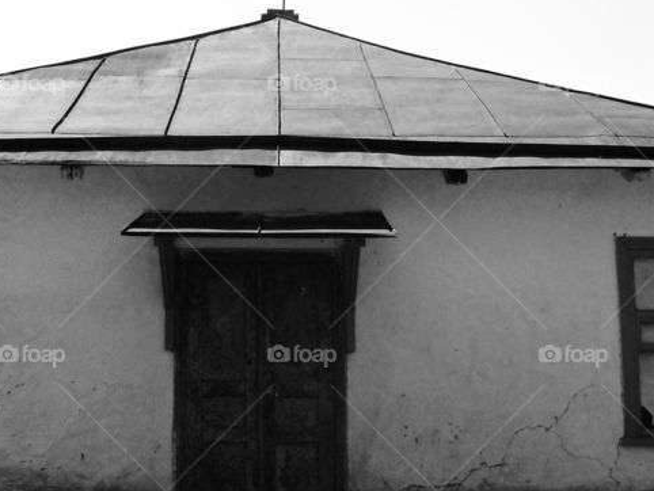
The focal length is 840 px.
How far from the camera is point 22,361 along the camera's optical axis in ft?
21.3

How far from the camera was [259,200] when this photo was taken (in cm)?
664

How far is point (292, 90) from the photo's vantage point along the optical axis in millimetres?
7462

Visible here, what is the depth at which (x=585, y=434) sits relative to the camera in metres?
6.71

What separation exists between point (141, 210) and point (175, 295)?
0.73m

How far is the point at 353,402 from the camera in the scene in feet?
21.7

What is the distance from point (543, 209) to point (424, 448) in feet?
6.87

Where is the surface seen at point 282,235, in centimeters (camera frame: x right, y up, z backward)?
(-32, 8, -595)

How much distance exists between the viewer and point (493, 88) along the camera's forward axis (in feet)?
25.8

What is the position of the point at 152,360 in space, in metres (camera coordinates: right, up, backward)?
(-1.36, -0.88, -6.53)

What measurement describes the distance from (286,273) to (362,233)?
0.97 m

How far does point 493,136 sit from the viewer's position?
22.2 ft

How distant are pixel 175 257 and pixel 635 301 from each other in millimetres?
3630

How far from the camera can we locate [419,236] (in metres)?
6.73

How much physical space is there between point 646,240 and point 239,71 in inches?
152

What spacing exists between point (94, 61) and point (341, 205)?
10.4 ft

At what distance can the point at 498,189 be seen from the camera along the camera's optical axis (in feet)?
22.3

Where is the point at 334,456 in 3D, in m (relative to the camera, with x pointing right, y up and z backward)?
(0.05, -1.59, -6.58)
